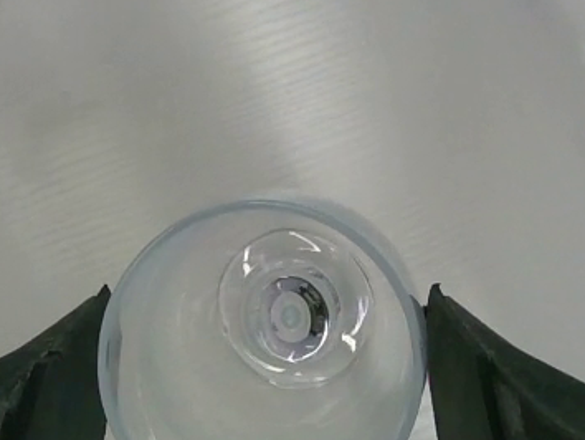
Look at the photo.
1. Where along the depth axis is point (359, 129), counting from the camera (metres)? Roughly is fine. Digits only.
0.32
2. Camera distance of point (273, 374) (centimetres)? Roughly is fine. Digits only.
16
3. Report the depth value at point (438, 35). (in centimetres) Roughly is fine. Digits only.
32
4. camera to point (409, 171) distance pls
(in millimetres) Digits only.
317
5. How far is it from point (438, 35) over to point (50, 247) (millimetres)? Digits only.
219
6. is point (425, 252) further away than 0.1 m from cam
Yes
